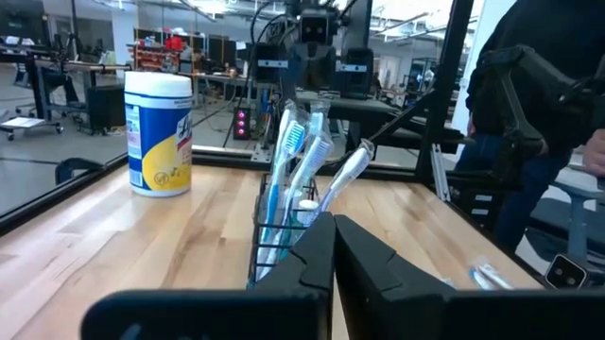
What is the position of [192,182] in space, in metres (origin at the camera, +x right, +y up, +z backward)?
(-0.254, -0.021, -0.688)

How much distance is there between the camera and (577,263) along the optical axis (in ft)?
1.44

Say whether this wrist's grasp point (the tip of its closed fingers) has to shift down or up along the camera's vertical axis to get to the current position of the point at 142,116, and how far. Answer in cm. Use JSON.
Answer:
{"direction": "up", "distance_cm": 11.8}

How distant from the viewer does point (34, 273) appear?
36.5 centimetres

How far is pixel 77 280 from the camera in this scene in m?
0.36

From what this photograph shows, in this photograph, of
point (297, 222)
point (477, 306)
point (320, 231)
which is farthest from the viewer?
point (297, 222)

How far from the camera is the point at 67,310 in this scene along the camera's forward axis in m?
0.33

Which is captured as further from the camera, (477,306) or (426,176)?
(426,176)

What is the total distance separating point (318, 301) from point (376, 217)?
0.62 m

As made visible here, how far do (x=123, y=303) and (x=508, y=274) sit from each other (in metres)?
0.59

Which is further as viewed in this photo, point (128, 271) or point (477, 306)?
point (128, 271)

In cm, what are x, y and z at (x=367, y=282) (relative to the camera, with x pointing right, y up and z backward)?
(1.4, -2.4, -6.7)

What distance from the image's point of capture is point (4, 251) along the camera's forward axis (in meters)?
0.39

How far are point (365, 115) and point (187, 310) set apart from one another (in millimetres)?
1230

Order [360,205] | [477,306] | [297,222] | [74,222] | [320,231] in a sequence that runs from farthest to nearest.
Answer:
[360,205] > [74,222] > [297,222] > [320,231] > [477,306]

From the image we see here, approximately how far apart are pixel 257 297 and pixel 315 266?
0.03m

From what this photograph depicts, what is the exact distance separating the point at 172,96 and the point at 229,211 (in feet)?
0.75

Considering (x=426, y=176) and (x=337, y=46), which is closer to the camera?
(x=337, y=46)

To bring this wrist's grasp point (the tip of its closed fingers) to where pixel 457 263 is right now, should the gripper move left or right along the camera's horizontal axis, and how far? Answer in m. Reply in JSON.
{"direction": "right", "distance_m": 0.241}

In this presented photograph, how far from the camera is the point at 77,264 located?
0.39 meters

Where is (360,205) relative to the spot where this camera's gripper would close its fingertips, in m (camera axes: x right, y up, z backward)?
(0.114, -0.053, -0.576)

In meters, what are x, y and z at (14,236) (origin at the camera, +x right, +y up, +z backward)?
(-0.407, -0.089, -0.424)

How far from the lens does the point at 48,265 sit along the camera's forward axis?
0.38 m

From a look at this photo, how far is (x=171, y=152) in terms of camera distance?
571mm

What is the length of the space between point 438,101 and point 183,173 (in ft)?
2.08

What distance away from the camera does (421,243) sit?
0.56m

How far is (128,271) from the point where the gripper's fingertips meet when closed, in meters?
0.38
